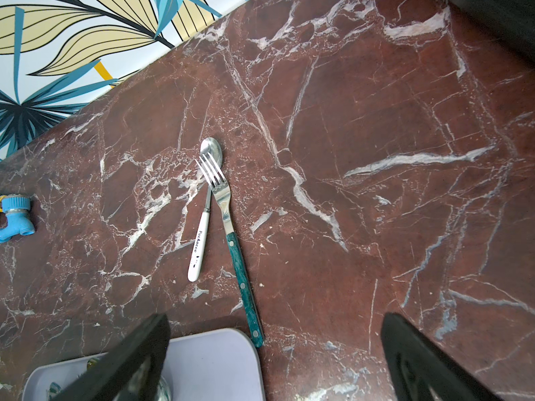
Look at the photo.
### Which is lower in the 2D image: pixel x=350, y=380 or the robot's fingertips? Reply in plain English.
Pixel x=350, y=380 is lower in the 2D image.

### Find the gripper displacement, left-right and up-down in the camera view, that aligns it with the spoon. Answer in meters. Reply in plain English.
The in-plane displacement between the gripper axis and the spoon amounts to 0.088 m left and 0.005 m up.

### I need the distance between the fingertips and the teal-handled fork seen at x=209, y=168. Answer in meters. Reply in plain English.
Right now, the teal-handled fork is 0.237 m from the gripper tips.

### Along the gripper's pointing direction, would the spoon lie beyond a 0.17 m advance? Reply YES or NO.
YES

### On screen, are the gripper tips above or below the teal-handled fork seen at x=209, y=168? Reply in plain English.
The gripper tips appear below the teal-handled fork seen at x=209, y=168 in the camera image.

